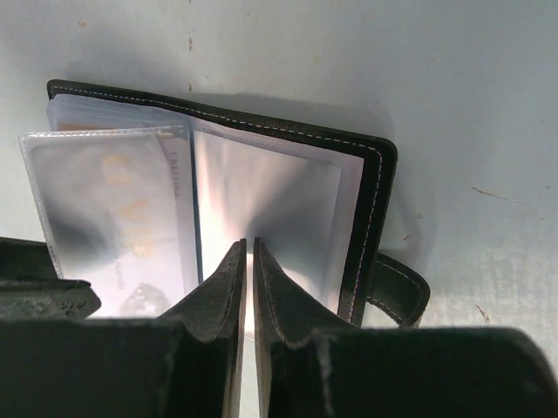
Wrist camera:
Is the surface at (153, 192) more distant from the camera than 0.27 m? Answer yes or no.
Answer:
No.
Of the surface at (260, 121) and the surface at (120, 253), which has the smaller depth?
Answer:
surface at (260, 121)
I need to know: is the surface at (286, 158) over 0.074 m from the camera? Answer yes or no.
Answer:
Yes.
